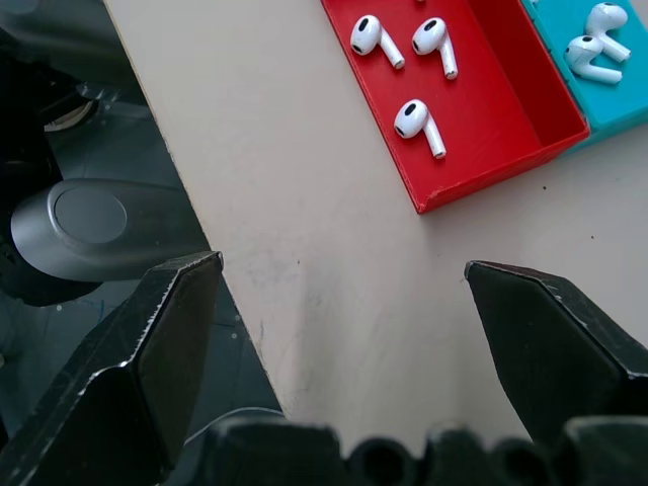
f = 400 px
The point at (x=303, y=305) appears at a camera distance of 18.1 cm.
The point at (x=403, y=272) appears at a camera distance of 18.2 cm.
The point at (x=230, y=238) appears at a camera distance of 18.9 cm.
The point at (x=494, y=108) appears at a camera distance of 19.4 cm.
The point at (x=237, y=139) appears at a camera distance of 20.1 cm.
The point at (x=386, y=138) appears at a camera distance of 19.2 cm.
